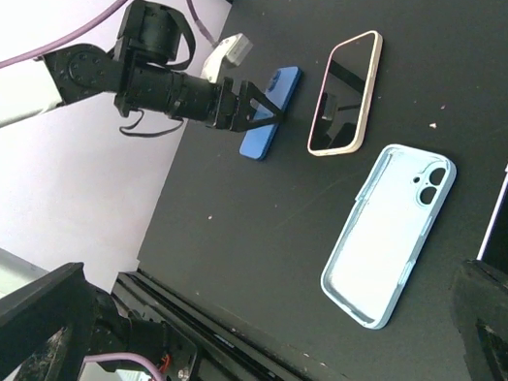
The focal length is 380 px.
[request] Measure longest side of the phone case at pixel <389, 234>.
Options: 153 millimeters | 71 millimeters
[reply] 153 millimeters
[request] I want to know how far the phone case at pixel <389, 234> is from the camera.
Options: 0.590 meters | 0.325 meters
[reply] 0.325 meters
